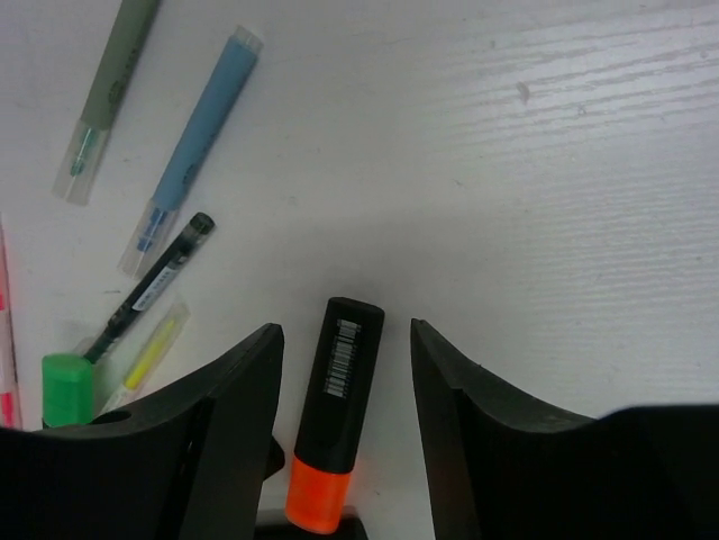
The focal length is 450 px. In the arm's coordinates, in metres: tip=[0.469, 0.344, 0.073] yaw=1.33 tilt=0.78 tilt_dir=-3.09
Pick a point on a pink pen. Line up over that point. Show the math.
Pink pen: at (8, 381)
Going straight down, the gripper lands at: (368, 312)
Offset right in the image: about -0.213 m
Offset up in the image: about -0.052 m
Image right, in the arm's axes = (cos(yaw), sin(yaw)) = (cos(1.33), sin(1.33)) = (0.238, 0.971)
Image up, in the arm's axes = (-sin(yaw), cos(yaw)) = (-0.971, 0.238)
Move = offset right * image right + offset up * image up = -0.213 * (0.238, 0.971) + (-0.052) * (-0.971, 0.238) = (0.000, -0.219) m
Goal = tip + move = (0.469, 0.344) + (0.000, -0.219) = (0.469, 0.125) m
Distance to move = sqrt(0.000^2 + (-0.219)^2) = 0.219 m
Lined up to begin with (within 0.02 m)? 0.219 >= 0.02, so no
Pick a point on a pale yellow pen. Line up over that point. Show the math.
Pale yellow pen: at (169, 329)
Going straight down, the gripper lands at: (368, 312)
Offset right in the image: about -0.100 m
Offset up in the image: about -0.014 m
Image right, in the arm's axes = (cos(yaw), sin(yaw)) = (cos(1.33), sin(1.33)) = (0.238, 0.971)
Image up, in the arm's axes = (-sin(yaw), cos(yaw)) = (-0.971, 0.238)
Move = offset right * image right + offset up * image up = -0.100 * (0.238, 0.971) + (-0.014) * (-0.971, 0.238) = (-0.010, -0.100) m
Goal = tip + move = (0.469, 0.344) + (-0.010, -0.100) = (0.459, 0.244) m
Distance to move = sqrt((-0.010)^2 + (-0.100)^2) = 0.100 m
Lined up to begin with (within 0.02 m)? 0.100 >= 0.02, so no
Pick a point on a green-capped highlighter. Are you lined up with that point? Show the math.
Green-capped highlighter: at (69, 399)
Going straight down, the gripper lands at: (368, 312)
Offset right in the image: about -0.145 m
Offset up in the image: about -0.047 m
Image right, in the arm's axes = (cos(yaw), sin(yaw)) = (cos(1.33), sin(1.33)) = (0.238, 0.971)
Image up, in the arm's axes = (-sin(yaw), cos(yaw)) = (-0.971, 0.238)
Move = offset right * image right + offset up * image up = -0.145 * (0.238, 0.971) + (-0.047) * (-0.971, 0.238) = (0.011, -0.152) m
Goal = tip + move = (0.469, 0.344) + (0.011, -0.152) = (0.480, 0.192) m
Distance to move = sqrt(0.011^2 + (-0.152)^2) = 0.152 m
Lined up (within 0.02 m)? 0.152 >= 0.02, so no
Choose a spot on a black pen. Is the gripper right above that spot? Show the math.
Black pen: at (200, 225)
Going straight down, the gripper lands at: (368, 312)
Offset right in the image: about -0.073 m
Offset up in the image: about 0.035 m
Image right, in the arm's axes = (cos(yaw), sin(yaw)) = (cos(1.33), sin(1.33)) = (0.238, 0.971)
Image up, in the arm's axes = (-sin(yaw), cos(yaw)) = (-0.971, 0.238)
Move = offset right * image right + offset up * image up = -0.073 * (0.238, 0.971) + 0.035 * (-0.971, 0.238) = (-0.051, -0.063) m
Goal = tip + move = (0.469, 0.344) + (-0.051, -0.063) = (0.418, 0.281) m
Distance to move = sqrt((-0.051)^2 + (-0.063)^2) = 0.081 m
Lined up (within 0.02 m)? 0.081 >= 0.02, so no
